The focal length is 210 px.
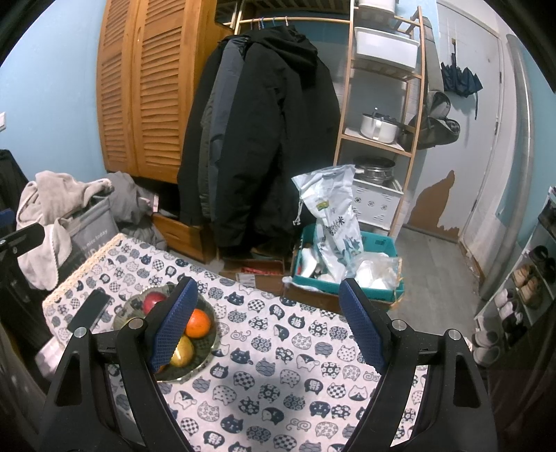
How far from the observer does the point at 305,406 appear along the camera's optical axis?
0.28m

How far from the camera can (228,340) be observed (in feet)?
1.28

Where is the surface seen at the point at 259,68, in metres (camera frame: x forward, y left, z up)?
(0.501, 0.027, 0.452)

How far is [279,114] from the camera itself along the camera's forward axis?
1.876 feet

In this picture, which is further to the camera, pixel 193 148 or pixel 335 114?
pixel 335 114

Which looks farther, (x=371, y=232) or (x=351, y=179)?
(x=371, y=232)

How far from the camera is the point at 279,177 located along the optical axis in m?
0.66

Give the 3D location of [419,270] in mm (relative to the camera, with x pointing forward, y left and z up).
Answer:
(1102, -960, -291)

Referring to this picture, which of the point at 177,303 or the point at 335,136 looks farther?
the point at 335,136

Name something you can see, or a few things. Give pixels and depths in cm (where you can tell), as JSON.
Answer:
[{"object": "pear", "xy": [182, 351], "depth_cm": 32.2}, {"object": "bowl", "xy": [130, 309], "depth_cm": 41.8}, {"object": "apple", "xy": [153, 300]}]

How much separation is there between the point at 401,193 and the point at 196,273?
72.2 cm

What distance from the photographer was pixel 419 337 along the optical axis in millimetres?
60

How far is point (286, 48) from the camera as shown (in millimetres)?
503

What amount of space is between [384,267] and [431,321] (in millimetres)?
643

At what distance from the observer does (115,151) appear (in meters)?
0.90

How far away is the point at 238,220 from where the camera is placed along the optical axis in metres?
0.69

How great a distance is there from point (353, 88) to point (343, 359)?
3.441ft

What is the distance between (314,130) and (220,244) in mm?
512
